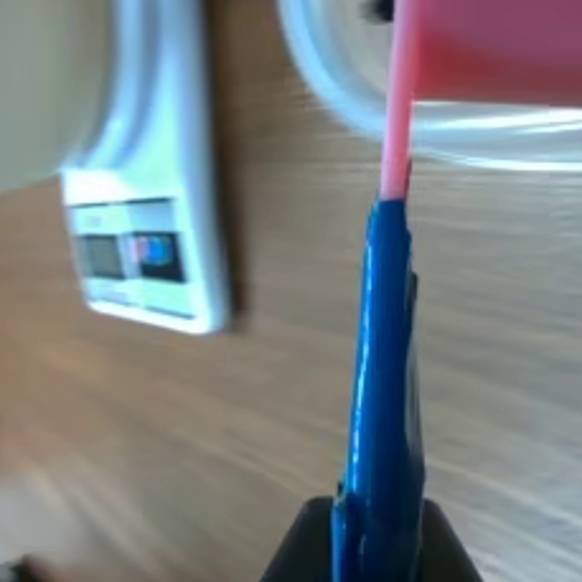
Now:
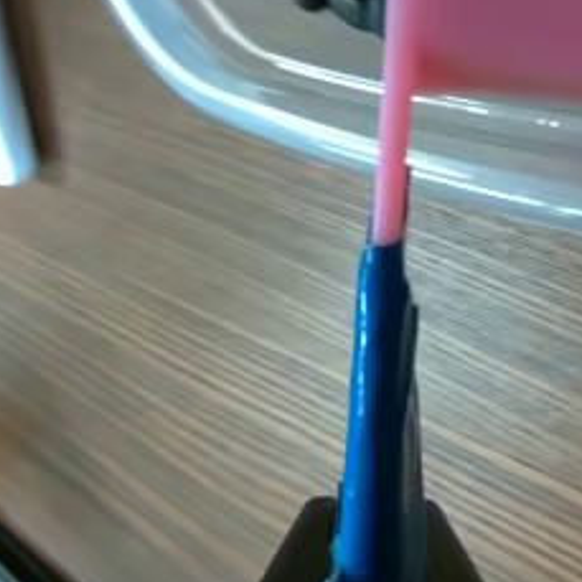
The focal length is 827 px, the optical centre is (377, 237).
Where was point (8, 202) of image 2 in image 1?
[200, 357]
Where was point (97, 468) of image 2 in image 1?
out of view
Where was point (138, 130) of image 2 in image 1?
[317, 271]
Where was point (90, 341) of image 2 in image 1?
[259, 487]
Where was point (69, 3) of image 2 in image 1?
[269, 171]
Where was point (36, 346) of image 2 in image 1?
[210, 501]
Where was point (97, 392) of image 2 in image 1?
[261, 541]
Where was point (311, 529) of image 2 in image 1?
on the gripper
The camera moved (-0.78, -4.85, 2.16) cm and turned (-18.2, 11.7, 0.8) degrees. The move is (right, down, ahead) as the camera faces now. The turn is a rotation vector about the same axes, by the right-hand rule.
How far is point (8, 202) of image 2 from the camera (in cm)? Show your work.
Same point in image 1: (200, 357)
Lens distortion: small
Corrected for the turn = (200, 357) rotated by (18.2, -11.7, -0.8) degrees = (10, 94)
Shift in y = 94 - 202 = -108 px
Pixels from centre = 94 - 237 = -143 px
Depth = (focal length · move down - pixels from centre · move ahead) / shift = (827 · (-4.85) - (-143) · 2.16) / (-108) = (-4010.95 - (-308.88)) / (-108) = -3702.07 / (-108) = 34.3 cm
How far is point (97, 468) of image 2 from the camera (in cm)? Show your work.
Same point in image 1: out of view, so can't triangulate
Depth ≈ 38.1 cm
